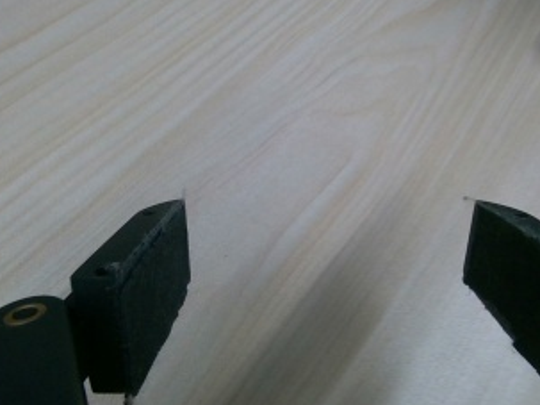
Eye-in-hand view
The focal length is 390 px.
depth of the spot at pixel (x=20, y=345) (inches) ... 2.3
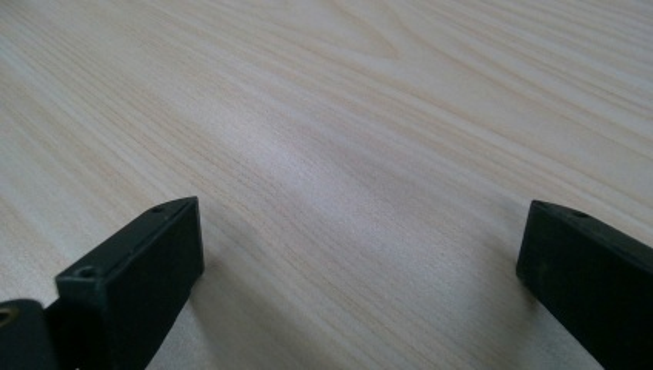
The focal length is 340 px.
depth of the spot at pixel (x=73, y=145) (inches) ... 4.7
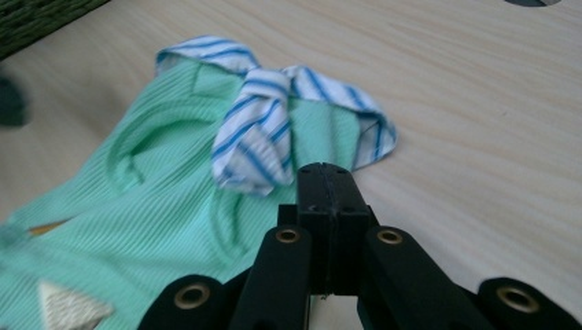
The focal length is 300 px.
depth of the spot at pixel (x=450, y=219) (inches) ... 5.7
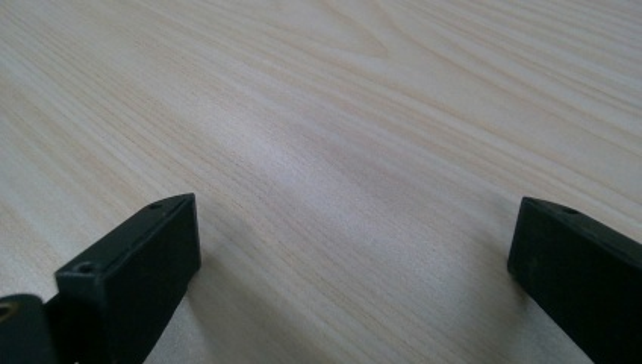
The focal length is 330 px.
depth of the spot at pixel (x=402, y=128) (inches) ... 4.7
